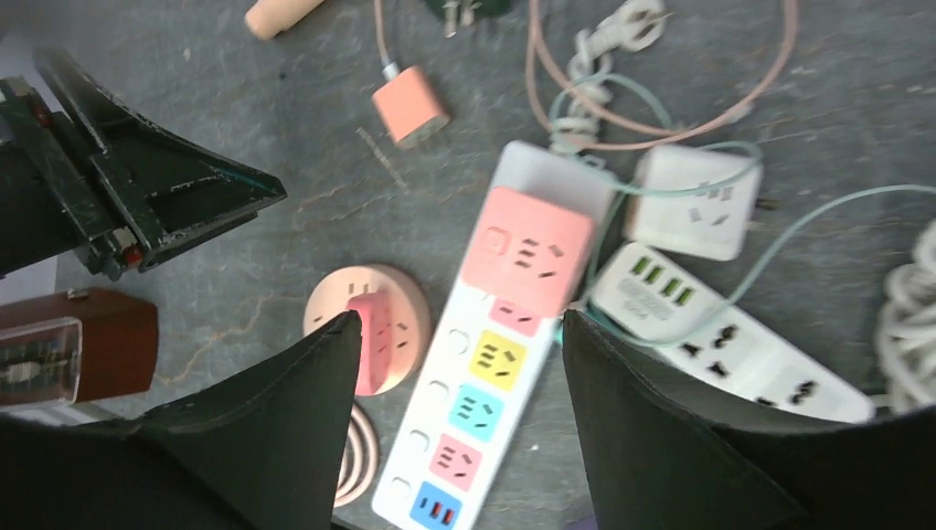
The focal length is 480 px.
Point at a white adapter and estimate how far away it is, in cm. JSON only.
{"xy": [693, 225], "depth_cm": 26.1}
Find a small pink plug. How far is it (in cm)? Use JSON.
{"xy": [372, 304], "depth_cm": 31.1}
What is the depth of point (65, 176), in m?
0.217
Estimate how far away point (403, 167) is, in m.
0.379
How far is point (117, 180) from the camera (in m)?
0.221
